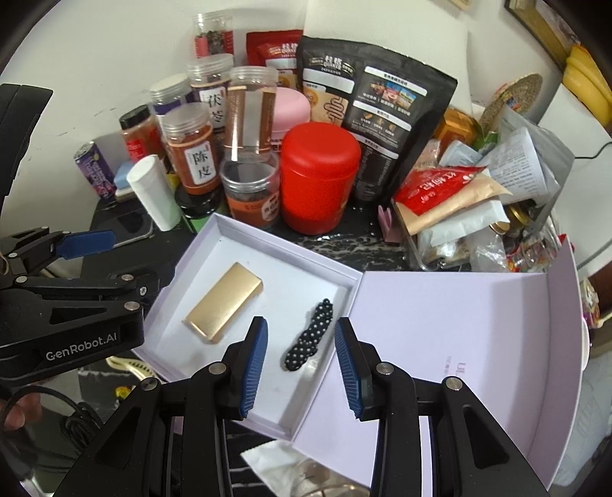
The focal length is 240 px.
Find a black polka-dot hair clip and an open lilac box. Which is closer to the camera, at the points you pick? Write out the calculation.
Black polka-dot hair clip: at (310, 340), depth ≈ 27.6 cm
Open lilac box: at (214, 237), depth ≈ 34.0 cm
Depths: 27.6 < 34.0
Closer: black polka-dot hair clip
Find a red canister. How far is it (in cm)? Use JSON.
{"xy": [318, 180], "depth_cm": 26.5}
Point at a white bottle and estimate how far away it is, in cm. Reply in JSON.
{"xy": [153, 193], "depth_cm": 28.6}
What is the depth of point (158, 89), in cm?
19.4
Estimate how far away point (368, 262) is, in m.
0.36
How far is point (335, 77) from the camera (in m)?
0.26
